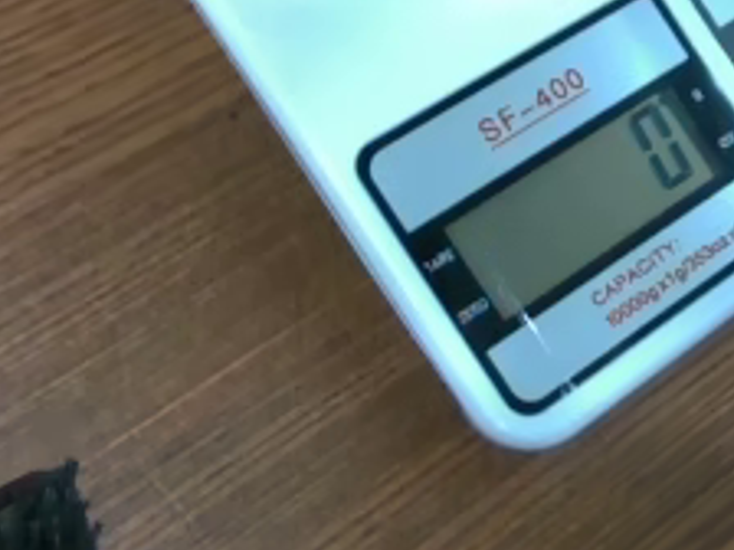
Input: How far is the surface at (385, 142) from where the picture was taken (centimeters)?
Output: 19.1
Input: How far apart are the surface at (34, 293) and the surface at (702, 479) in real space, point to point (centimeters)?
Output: 12.9
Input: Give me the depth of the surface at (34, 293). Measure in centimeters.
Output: 21.2
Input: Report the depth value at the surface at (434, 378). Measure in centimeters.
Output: 20.6
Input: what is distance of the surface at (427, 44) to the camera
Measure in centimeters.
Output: 19.4
